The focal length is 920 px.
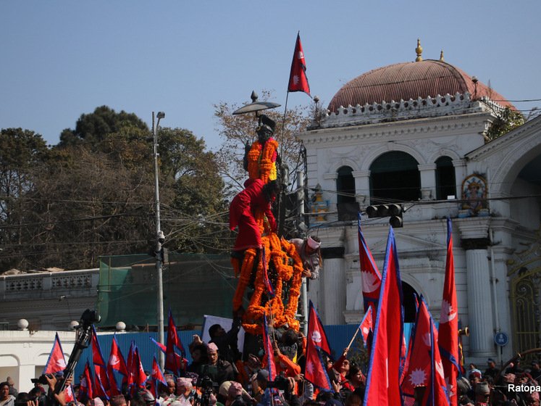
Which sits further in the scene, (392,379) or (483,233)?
(483,233)

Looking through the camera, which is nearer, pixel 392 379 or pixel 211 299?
pixel 392 379

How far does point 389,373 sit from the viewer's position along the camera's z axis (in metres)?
8.97

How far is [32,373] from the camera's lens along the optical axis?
24815mm

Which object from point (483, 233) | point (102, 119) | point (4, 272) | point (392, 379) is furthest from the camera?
point (102, 119)

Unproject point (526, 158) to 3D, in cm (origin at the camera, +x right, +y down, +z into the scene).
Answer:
(844, -147, 3018)

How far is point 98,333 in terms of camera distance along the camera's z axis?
93.8 ft

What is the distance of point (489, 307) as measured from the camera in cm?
2945

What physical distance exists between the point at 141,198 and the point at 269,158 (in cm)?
2634

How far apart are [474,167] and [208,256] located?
9.67 metres

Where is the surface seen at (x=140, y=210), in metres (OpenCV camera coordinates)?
(-6.04, 0.35, 42.53)

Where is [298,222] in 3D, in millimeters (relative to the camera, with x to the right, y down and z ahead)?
(700, 507, 23307)

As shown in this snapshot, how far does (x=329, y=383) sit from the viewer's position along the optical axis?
12.4m

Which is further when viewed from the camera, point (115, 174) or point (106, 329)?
point (115, 174)

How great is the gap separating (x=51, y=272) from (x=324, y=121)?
11476 millimetres

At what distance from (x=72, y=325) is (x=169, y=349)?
8.68ft

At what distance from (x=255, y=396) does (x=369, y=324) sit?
9.13ft

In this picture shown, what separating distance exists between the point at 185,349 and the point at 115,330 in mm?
3986

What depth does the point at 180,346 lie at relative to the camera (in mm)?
17831

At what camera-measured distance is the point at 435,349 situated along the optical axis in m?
10.2

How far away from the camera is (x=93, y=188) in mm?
41957

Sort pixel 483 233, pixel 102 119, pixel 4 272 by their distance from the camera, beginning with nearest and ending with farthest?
pixel 483 233 < pixel 4 272 < pixel 102 119

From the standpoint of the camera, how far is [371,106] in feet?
104
